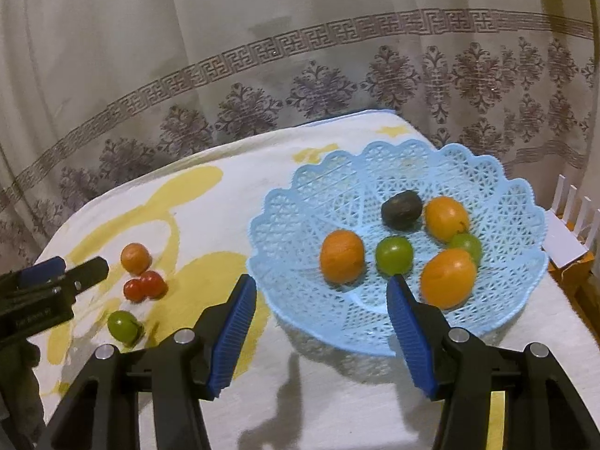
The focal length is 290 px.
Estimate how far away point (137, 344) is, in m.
0.216
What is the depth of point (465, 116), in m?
0.536
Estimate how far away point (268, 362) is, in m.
0.181
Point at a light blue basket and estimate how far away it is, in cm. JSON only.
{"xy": [339, 192], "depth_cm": 27.7}
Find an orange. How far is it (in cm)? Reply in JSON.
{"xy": [450, 274], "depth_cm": 16.2}
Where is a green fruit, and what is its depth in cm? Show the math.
Position in the image: (395, 249)
Endpoints: (375, 255), (413, 255)
Size in pixels = 413 - 375 = 38 px
True size: about 2.8 cm
Depth = focal length * true size / size in pixels = 290 * 2.8 / 38 = 21.4 cm
